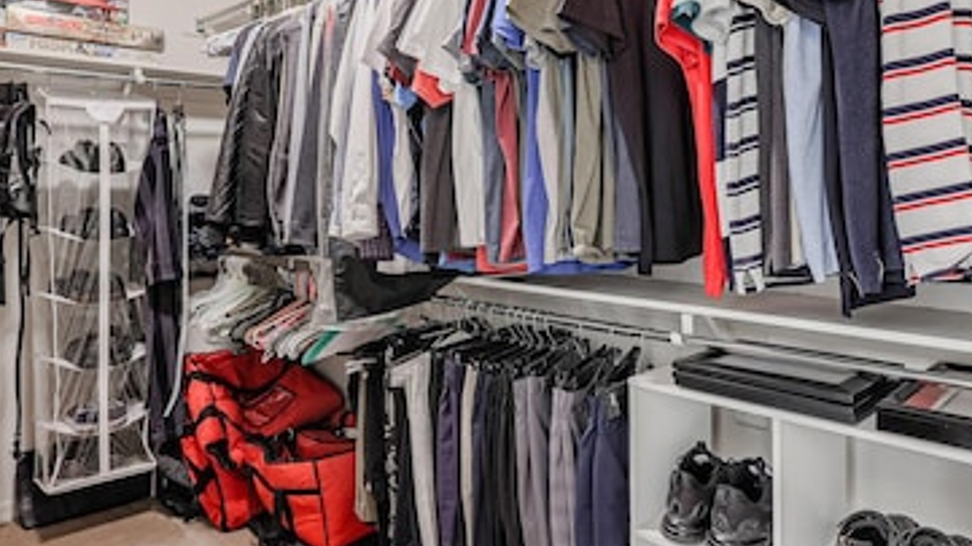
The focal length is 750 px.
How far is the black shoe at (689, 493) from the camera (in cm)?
153.0
